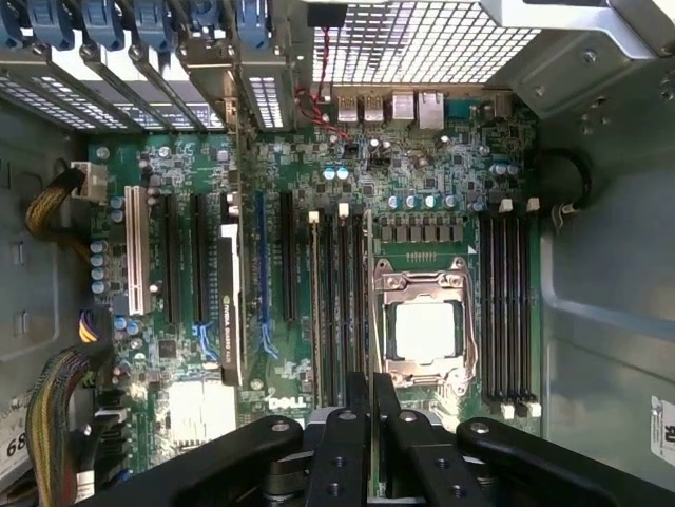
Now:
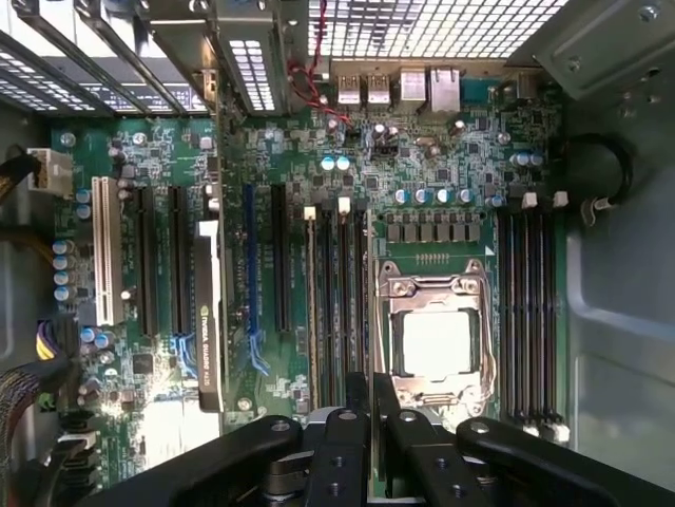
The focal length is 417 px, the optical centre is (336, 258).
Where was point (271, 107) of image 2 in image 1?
[280, 124]
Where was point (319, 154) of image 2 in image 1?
[321, 165]
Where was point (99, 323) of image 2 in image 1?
[131, 313]
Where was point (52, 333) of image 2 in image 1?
[92, 321]
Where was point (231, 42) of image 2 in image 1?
[251, 79]
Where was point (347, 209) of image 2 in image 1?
[346, 213]
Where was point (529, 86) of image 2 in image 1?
[505, 105]
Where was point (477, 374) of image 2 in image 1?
[460, 358]
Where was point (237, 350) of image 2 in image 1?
[253, 334]
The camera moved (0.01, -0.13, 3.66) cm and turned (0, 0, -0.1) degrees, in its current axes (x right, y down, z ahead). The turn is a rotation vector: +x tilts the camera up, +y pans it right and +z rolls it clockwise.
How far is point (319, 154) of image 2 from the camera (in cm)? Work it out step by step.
Same point in image 1: (321, 165)
Lens distortion: small
With the camera's turn undone = (321, 165) rotated by (0, 0, 0.1) degrees = (321, 165)
Parallax in y = 165 - 154 = 11 px
Pixels from centre = 165 - 258 = -93 px
Depth = (focal length · move down - pixels from centre · move ahead) / parallax = (417 · (-0.13) - (-93) · 3.66) / 11 = (-54.21 - (-340.38)) / 11 = 286.17 / 11 = 26.0 cm
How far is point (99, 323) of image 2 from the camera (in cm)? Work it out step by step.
Same point in image 1: (131, 313)
Lens distortion: small
With the camera's turn undone = (131, 313) rotated by (0, 0, 0.1) degrees = (131, 313)
Parallax in x = 131 - 99 = 32 px
Pixels from centre = 131 - 336 = -205 px
Depth = (focal length · move right - pixels from centre · move ahead) / parallax = (417 · 0.01 - (-205) · 3.66) / 32 = (4.17 - (-750.3)) / 32 = 754.47 / 32 = 23.6 cm
